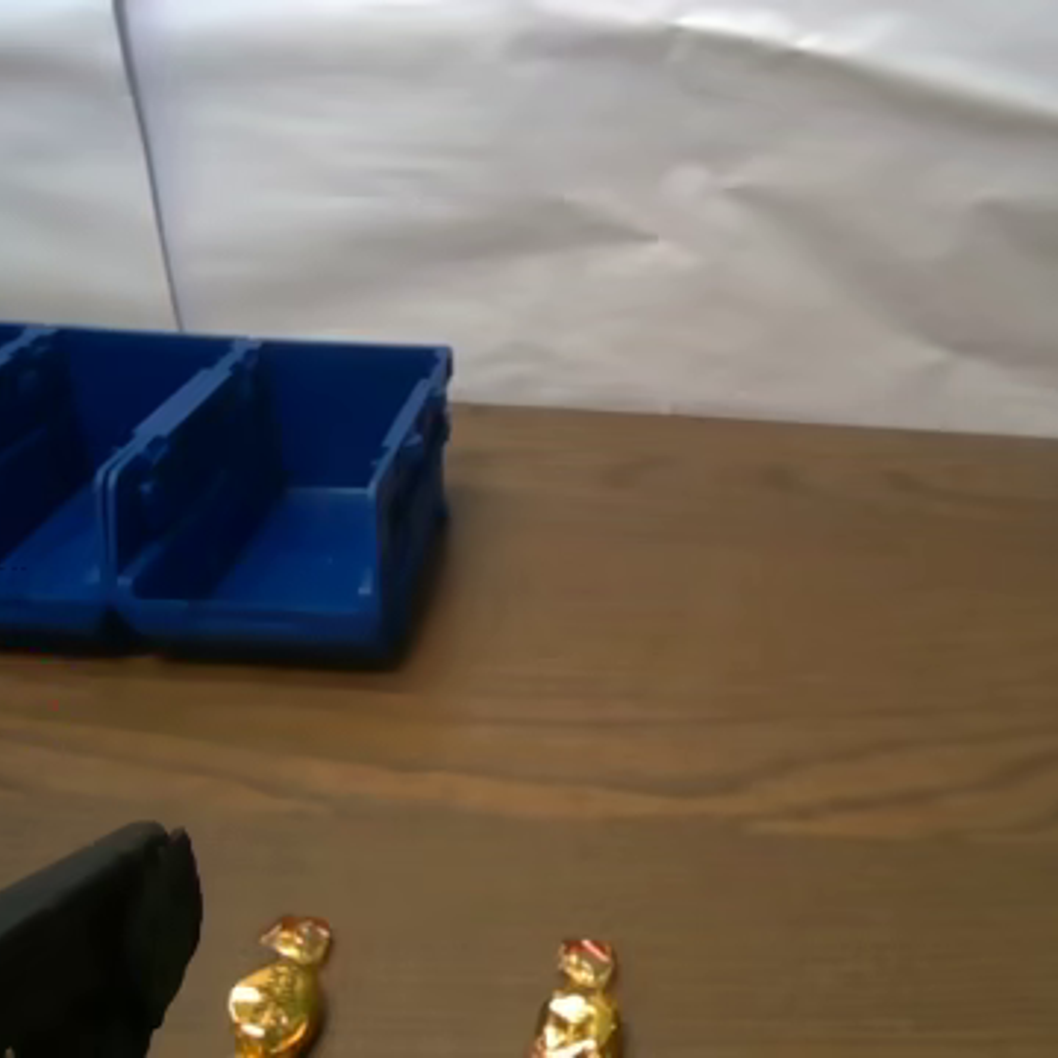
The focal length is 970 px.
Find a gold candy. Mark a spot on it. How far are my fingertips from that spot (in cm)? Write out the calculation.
Where the fingertips would meet: at (656, 834), depth ≈ 9.9 cm
Gold candy: at (277, 1000), depth ≈ 24.2 cm
Ahead = object depth - fingertip depth = 24.2 - 9.9 = 14.3 cm
Right of the fingertips ≈ -9.5 cm
Down from the fingertips ≈ 8.6 cm
Distance = √(ahead² + right² + down²) = √(14.3² + (-9.5)² + 8.6²) = 19.2 cm
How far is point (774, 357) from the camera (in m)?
0.59
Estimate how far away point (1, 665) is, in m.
0.37
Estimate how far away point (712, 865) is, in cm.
30.5
